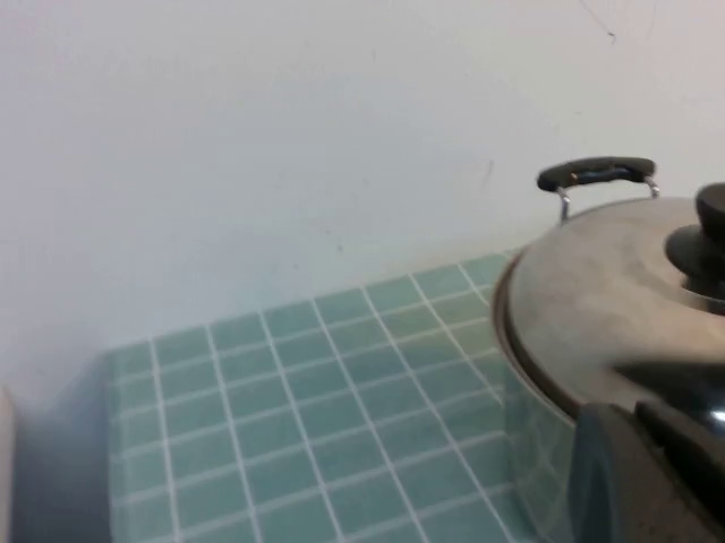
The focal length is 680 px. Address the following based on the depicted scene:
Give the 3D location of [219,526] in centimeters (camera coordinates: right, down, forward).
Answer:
(-9.2, 16.3, 45.5)

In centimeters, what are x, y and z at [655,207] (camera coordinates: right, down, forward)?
(17.5, -4.3, 40.6)

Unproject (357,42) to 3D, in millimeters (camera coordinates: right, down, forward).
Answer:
(-1, -186, 535)

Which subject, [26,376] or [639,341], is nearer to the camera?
[639,341]

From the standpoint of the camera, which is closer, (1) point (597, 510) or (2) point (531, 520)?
(1) point (597, 510)

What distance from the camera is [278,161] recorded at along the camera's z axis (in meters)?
0.57

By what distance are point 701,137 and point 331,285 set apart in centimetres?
40.1

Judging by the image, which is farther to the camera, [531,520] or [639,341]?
[531,520]

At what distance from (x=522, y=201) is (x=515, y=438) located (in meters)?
0.32

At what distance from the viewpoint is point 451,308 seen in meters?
0.63

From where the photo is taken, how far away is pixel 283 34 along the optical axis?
0.51 metres

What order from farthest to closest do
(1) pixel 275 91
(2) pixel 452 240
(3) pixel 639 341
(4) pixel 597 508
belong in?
(2) pixel 452 240 > (1) pixel 275 91 > (3) pixel 639 341 > (4) pixel 597 508

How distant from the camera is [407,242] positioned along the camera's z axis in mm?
656

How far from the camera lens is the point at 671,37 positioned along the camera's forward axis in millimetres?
615

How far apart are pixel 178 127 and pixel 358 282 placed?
228 millimetres

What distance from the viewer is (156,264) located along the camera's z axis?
580mm

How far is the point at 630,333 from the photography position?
333 mm

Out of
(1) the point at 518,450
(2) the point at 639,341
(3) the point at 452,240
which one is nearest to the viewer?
(2) the point at 639,341

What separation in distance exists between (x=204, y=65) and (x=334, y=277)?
230 mm

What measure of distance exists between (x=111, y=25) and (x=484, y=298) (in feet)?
1.25

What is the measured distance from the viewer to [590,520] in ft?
0.33

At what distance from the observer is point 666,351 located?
0.32 metres

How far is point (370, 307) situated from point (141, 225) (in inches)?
8.49
